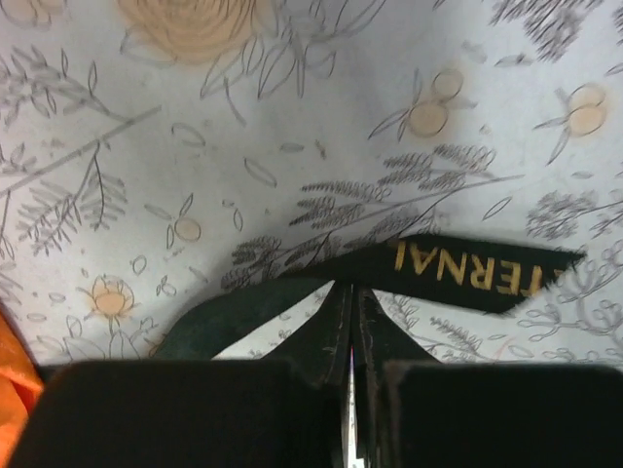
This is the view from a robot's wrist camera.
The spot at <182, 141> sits 13.8 centimeters from the camera.
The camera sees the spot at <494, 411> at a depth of 2.9 centimeters.
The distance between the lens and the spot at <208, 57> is 12.6 centimeters.
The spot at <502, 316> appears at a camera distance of 15.4 centimeters.
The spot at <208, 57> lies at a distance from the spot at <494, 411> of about 12.3 centimeters.
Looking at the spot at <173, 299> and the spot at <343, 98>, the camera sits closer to the spot at <343, 98>.
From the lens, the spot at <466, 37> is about 11.3 centimeters away.
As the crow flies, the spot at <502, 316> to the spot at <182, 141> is 13.0 centimeters.
